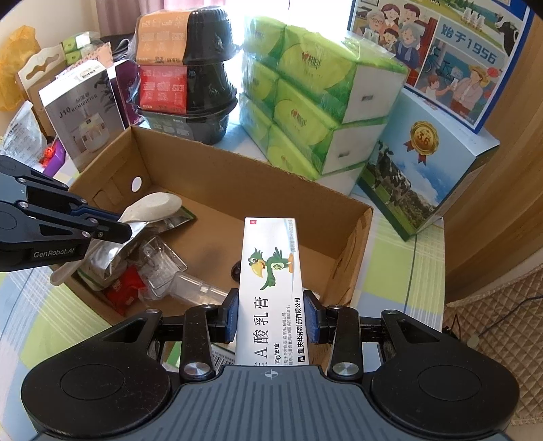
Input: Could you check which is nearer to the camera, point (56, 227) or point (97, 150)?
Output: Point (56, 227), it seems.
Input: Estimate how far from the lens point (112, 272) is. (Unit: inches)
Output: Depth: 10.3 inches.
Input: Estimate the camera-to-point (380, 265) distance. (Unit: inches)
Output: I'd say 14.1 inches.
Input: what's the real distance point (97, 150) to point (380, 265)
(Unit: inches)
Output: Approximately 22.5 inches.
